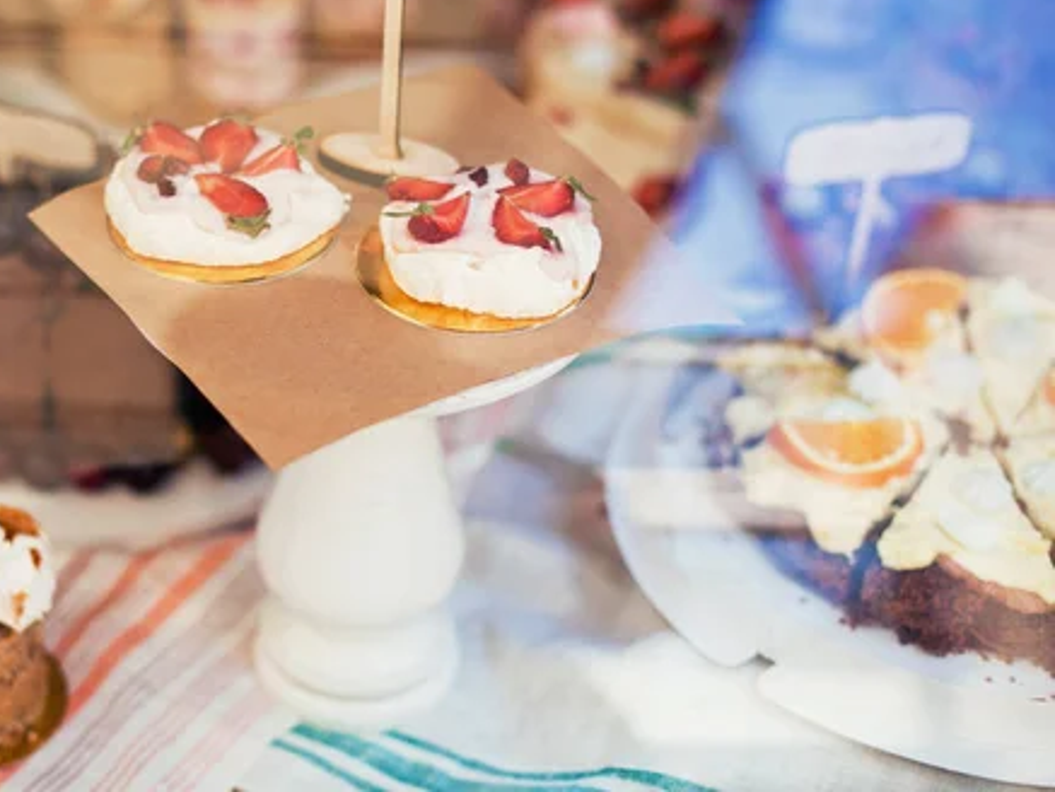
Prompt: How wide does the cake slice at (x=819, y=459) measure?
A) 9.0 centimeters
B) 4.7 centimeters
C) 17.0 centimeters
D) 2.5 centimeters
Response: A)

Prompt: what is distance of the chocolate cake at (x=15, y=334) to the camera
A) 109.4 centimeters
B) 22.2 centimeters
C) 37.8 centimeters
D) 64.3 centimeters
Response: A)

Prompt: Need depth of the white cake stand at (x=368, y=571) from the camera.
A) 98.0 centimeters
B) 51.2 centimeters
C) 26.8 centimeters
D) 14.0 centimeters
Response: A)

